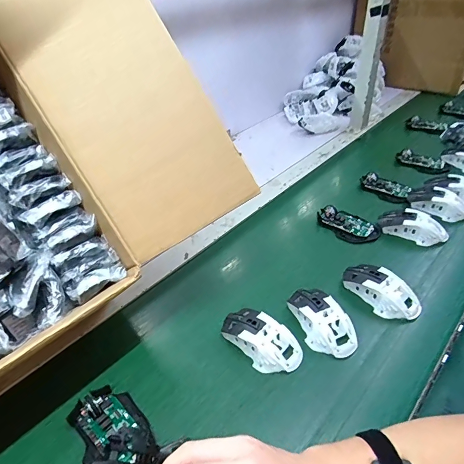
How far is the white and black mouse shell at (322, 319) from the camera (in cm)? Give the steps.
Edge pixels: (307, 289), (341, 358)
True size ≈ 10.8 cm
Size in the image = √((341 - 307)² + (358 - 289)²) = 77 px
Focal length ≈ 370 px
Depth = focal length · true size / size in the image = 370 · 10.8 / 77 = 51.9 cm
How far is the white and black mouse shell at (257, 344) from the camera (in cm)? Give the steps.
Edge pixels: (234, 312), (292, 371)
True size ≈ 11.2 cm
Size in the image = √((292 - 234)² + (371 - 312)²) = 83 px
Depth = focal length · true size / size in the image = 370 · 11.2 / 83 = 49.9 cm
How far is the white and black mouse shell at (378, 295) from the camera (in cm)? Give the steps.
Edge pixels: (352, 266), (414, 319)
True size ≈ 12.2 cm
Size in the image = √((414 - 352)² + (319 - 266)²) = 82 px
Depth = focal length · true size / size in the image = 370 · 12.2 / 82 = 55.0 cm
